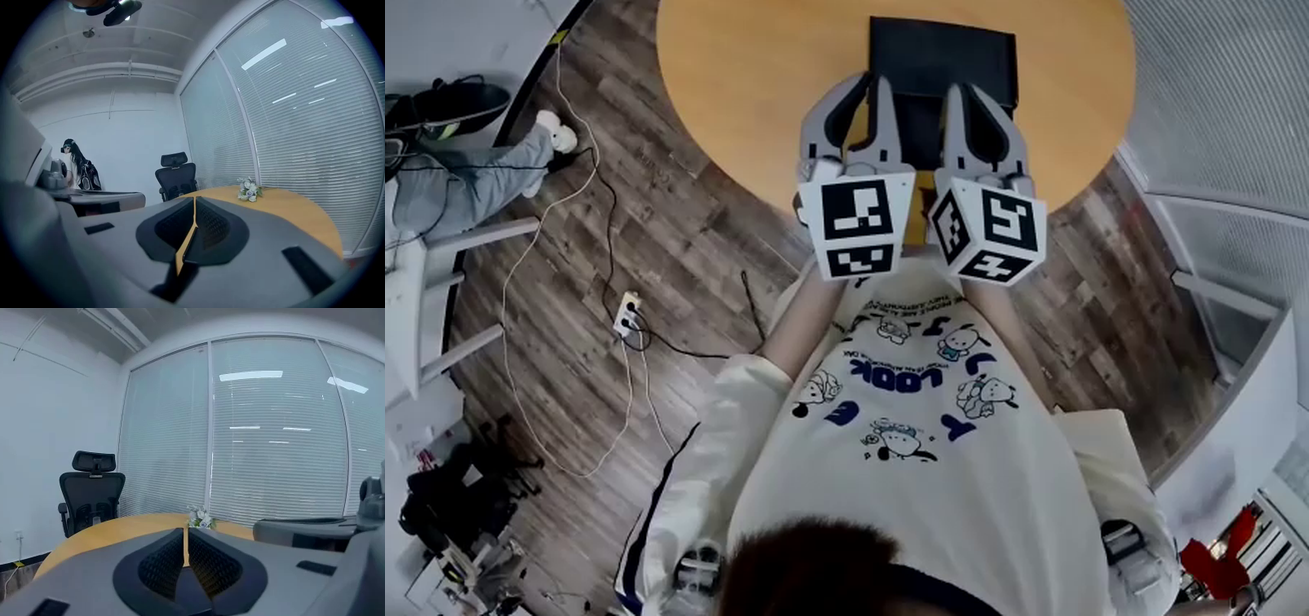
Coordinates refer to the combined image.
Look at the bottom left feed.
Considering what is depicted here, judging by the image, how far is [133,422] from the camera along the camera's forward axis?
1.247 metres

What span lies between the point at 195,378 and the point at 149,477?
102.1 centimetres

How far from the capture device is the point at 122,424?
1314 mm

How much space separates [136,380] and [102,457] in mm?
1134

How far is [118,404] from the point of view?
1.340m

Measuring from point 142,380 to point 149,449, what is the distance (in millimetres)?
896

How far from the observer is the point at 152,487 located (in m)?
1.113

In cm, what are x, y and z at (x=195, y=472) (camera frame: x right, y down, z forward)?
(2.3, 8.6, 95.9)

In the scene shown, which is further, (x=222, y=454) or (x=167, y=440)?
(x=167, y=440)

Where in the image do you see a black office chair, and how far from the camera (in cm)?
[92,488], 75.4 cm

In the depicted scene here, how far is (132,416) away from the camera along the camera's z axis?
4.163 feet

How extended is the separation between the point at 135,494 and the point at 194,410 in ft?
3.332

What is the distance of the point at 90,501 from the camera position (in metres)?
0.768

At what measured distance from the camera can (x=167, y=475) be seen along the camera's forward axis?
1056 millimetres

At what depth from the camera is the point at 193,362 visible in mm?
1036

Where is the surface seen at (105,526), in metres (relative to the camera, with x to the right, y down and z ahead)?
(-0.454, 0.338, 0.506)

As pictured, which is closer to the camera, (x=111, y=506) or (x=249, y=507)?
(x=249, y=507)

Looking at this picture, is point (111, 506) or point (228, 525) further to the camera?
point (111, 506)
